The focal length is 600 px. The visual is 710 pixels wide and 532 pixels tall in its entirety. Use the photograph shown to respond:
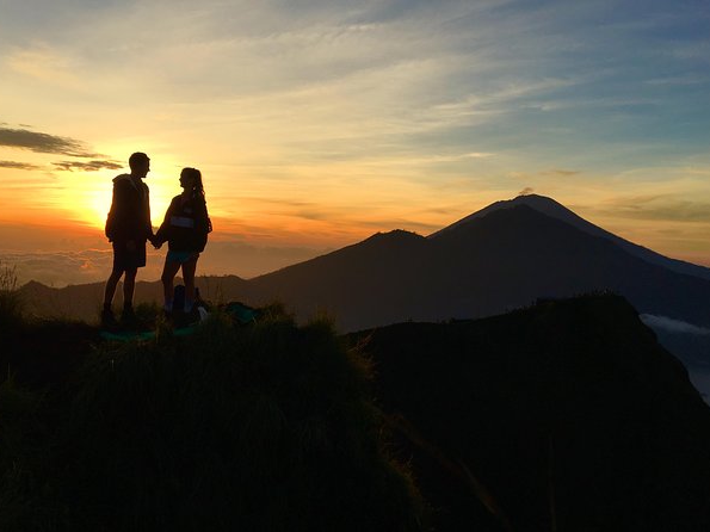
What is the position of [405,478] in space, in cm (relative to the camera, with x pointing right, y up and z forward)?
(52, -223, 628)

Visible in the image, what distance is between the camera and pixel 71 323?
8.10 m

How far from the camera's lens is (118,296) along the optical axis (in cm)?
911

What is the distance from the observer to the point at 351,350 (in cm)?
702

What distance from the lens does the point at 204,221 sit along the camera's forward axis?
8.77m

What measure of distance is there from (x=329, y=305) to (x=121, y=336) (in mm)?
2511

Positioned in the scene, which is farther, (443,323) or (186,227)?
(443,323)

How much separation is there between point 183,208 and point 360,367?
12.2 feet

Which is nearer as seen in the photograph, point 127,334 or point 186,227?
point 127,334

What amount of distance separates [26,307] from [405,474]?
5.47 metres

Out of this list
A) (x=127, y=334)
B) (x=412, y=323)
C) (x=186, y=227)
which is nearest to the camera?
(x=127, y=334)

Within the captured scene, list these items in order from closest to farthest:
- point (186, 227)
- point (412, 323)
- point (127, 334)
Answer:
1. point (127, 334)
2. point (186, 227)
3. point (412, 323)

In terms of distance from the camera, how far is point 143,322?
846 centimetres

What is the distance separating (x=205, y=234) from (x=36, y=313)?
253 cm

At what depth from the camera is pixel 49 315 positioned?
8.21 m

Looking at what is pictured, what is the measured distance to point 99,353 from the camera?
6.37 metres

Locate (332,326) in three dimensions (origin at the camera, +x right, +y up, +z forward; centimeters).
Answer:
(-27, -71, 706)

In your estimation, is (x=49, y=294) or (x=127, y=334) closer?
(x=127, y=334)

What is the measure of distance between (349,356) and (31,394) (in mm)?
3290

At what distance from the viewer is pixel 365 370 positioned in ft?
22.3

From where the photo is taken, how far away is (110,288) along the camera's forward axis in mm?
8516

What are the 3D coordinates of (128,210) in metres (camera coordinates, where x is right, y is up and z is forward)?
(-3.13, 0.77, 8.19)

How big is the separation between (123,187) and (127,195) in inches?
4.3
